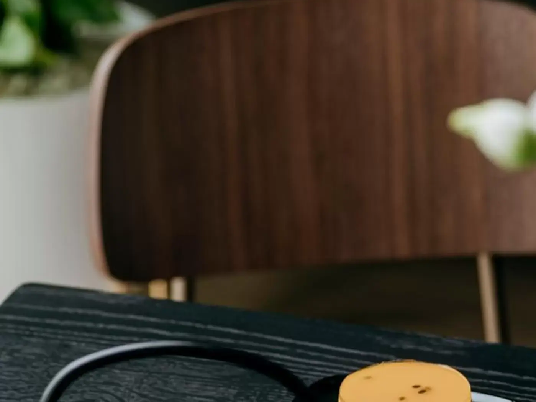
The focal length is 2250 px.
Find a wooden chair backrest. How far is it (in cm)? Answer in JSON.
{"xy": [320, 137], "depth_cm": 187.0}
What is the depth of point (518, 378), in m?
1.465
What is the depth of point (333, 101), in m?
1.867
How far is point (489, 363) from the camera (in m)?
1.486
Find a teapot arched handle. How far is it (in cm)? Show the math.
Location: (177, 350)
Edge pixels: (44, 393), (315, 398)
Size in pixels = √((315 − 44)² + (398 − 393)²) = 271 px
Physical size ≈ 13.9 cm
Depth = focal length × physical size / size in pixels = 2250 × 13.9 / 271 = 115.4 cm
